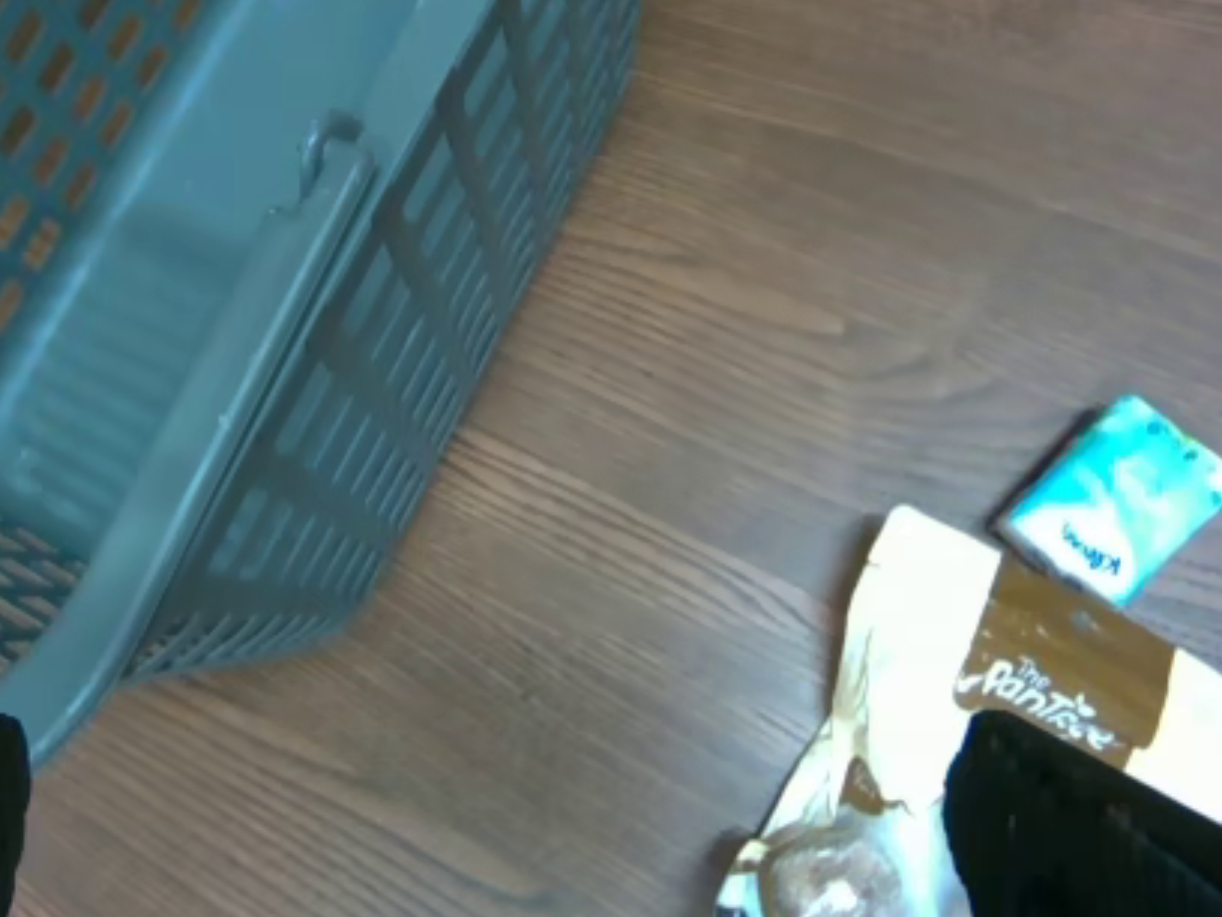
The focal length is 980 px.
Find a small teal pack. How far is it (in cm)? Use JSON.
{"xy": [1136, 483], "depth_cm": 37.7}
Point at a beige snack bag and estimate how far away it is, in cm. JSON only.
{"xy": [974, 636], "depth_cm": 35.9}
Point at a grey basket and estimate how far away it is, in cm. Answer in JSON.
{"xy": [10, 328], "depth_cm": 48.5}
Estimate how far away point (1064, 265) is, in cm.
43.6
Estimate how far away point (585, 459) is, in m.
0.452
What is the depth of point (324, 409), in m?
0.259
